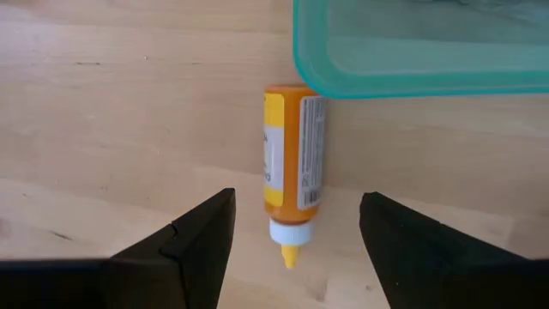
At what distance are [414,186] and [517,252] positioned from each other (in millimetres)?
68

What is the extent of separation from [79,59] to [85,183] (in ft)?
0.338

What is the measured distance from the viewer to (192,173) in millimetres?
205

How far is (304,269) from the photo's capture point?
0.658ft

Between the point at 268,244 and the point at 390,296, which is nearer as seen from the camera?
the point at 390,296

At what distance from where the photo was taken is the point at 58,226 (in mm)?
266

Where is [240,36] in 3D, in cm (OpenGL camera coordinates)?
(-2.0, 7.0, -16.7)

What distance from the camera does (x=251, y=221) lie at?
0.202 meters

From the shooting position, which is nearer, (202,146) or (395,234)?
(395,234)

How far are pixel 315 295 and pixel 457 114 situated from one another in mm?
153

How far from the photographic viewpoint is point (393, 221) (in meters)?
0.079

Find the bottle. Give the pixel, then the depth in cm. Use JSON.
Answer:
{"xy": [292, 163], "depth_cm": 15.2}

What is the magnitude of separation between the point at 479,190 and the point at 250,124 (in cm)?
13.8

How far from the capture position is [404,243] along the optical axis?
0.243ft

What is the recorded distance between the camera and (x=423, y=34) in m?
0.141

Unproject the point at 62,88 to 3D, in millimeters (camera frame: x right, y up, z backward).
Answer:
(-167, 50, -219)

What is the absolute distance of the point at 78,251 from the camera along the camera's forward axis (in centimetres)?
26.8

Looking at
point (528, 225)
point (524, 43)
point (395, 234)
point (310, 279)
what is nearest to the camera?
point (395, 234)
